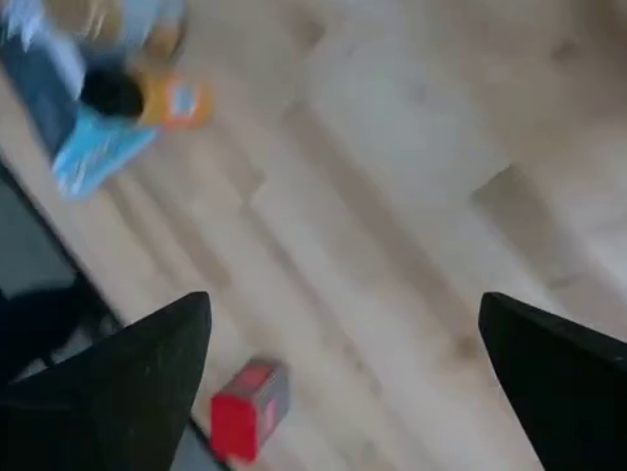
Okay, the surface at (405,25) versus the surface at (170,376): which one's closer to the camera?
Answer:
The surface at (170,376)
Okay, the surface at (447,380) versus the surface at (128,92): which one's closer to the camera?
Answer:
The surface at (128,92)
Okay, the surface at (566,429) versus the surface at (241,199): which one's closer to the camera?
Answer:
The surface at (566,429)
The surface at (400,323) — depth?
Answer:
391 mm
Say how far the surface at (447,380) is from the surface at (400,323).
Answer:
66 mm
